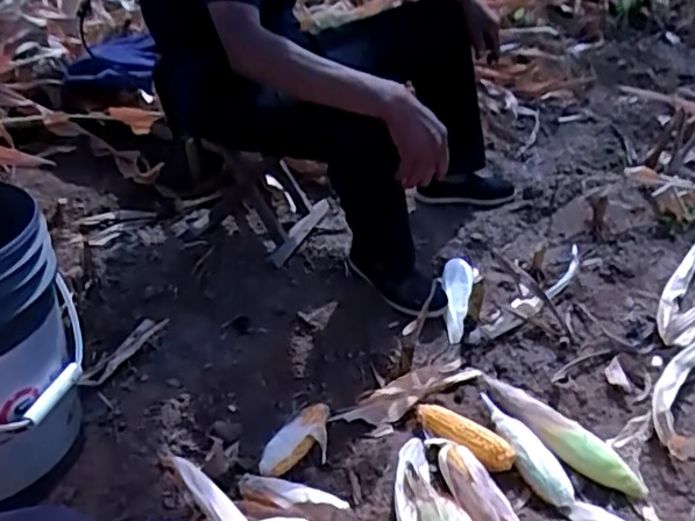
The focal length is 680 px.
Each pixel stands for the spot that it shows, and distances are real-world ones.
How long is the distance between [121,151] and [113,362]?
0.759 m

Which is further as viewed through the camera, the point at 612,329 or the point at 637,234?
the point at 637,234

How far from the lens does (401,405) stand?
1120 millimetres

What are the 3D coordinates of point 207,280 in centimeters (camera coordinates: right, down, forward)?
(-27.8, 4.1, 134.8)

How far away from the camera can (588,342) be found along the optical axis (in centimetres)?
126.9

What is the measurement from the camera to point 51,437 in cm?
87.1

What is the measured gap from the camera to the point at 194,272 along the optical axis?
1.346 metres

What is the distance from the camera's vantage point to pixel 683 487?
0.976 metres

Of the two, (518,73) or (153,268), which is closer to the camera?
(153,268)

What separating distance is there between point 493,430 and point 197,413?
0.470 m

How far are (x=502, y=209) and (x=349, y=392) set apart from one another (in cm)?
78.3

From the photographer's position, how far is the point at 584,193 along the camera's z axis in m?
1.744

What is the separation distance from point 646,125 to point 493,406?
4.749 feet

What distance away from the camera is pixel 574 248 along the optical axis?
1583 mm

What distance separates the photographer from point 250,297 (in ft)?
4.444

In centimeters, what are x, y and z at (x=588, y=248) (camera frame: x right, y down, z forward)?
(56.9, -2.9, 160.8)

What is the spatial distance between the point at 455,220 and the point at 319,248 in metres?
0.372

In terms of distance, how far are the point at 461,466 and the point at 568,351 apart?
1.374 feet

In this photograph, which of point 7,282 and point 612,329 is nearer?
point 7,282

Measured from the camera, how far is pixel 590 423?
3.572ft

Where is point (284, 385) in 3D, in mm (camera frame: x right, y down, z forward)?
(-110, 218, 1182)

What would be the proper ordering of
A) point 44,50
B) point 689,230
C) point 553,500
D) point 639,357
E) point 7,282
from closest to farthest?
point 7,282 < point 553,500 < point 639,357 < point 689,230 < point 44,50

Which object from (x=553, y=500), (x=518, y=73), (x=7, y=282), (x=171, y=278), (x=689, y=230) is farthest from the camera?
(x=518, y=73)
